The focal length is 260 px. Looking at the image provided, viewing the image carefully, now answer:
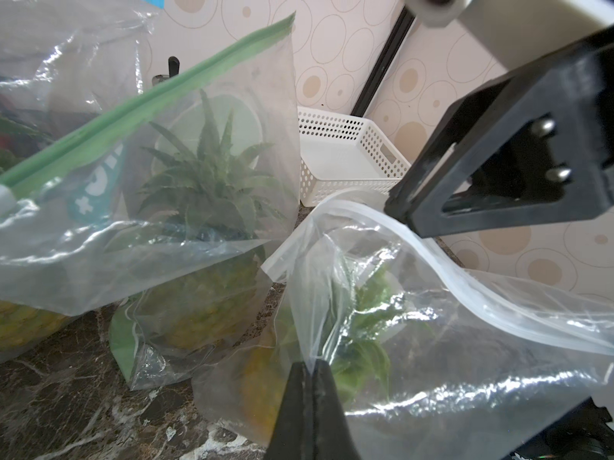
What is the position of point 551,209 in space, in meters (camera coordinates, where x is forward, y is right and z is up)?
(0.112, 0.108, 0.008)

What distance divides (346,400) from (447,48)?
81.3 centimetres

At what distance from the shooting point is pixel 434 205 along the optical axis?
11.8 centimetres

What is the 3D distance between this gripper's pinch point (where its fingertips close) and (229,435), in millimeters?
246

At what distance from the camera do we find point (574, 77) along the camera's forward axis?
0.096m

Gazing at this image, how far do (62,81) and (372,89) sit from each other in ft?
2.694

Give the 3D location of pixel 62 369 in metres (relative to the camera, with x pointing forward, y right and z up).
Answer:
(0.255, -0.240, -0.129)

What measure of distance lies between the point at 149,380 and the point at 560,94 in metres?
0.358

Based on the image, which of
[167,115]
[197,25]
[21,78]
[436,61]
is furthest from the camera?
[436,61]

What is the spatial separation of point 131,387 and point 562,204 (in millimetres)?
349

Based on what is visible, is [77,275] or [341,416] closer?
[341,416]

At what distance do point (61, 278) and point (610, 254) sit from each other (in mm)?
780

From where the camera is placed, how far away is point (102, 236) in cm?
9.4

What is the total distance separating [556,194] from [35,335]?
1.293 feet

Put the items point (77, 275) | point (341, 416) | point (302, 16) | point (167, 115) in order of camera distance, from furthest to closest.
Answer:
1. point (302, 16)
2. point (167, 115)
3. point (77, 275)
4. point (341, 416)

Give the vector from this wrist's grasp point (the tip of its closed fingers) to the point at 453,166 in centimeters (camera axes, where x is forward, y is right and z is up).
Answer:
(1.9, 6.4, 7.7)

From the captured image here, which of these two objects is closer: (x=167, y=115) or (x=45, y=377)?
(x=167, y=115)

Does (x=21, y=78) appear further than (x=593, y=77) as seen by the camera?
Yes

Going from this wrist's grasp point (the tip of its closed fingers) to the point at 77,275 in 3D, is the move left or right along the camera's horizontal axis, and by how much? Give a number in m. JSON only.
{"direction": "left", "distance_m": 0.082}

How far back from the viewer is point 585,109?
99 mm

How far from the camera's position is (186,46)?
515 millimetres

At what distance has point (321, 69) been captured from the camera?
70.4cm

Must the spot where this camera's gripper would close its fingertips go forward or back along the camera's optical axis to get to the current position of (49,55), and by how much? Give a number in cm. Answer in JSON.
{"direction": "forward", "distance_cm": 4.8}

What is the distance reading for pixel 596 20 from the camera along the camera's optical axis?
3.86 inches

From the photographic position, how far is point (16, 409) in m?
0.228

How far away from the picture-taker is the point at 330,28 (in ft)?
2.079

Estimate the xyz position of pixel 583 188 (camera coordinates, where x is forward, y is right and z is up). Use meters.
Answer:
(0.107, 0.116, 0.017)
